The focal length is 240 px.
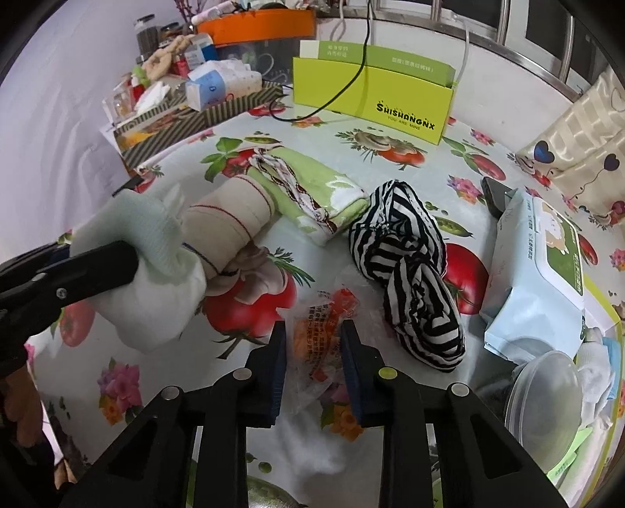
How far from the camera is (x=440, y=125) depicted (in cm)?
26.8

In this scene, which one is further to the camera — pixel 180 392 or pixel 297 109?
pixel 297 109

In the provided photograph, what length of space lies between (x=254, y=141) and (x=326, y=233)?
20.0 cm

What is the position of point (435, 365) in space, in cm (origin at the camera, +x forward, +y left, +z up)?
(12.0, -7.3, -5.9)

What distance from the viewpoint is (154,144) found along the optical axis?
11.01 inches

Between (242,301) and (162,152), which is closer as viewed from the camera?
(242,301)

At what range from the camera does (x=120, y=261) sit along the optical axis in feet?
0.251

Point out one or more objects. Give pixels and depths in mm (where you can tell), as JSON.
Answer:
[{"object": "crinkled clear plastic packet", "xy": [316, 351]}, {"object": "striped cluttered box", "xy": [195, 113]}, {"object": "folded green towel", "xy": [312, 191], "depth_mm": 172}, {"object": "clear lid", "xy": [547, 390]}, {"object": "lime box", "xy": [371, 93], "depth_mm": 290}, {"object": "black-and-white striped cloth", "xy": [414, 265], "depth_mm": 136}]

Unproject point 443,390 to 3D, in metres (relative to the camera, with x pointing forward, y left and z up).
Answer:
(0.067, -0.046, -0.044)

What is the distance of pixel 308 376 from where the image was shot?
4.25 inches

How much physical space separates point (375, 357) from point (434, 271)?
0.255ft

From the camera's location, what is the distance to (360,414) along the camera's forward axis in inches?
2.59

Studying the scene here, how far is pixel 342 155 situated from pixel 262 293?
0.189 m

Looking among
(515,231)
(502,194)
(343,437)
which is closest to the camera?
(343,437)

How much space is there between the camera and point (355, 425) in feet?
0.371

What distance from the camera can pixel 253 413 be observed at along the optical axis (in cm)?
6.4

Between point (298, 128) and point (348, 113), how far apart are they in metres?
0.105

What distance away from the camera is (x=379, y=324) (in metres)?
0.148
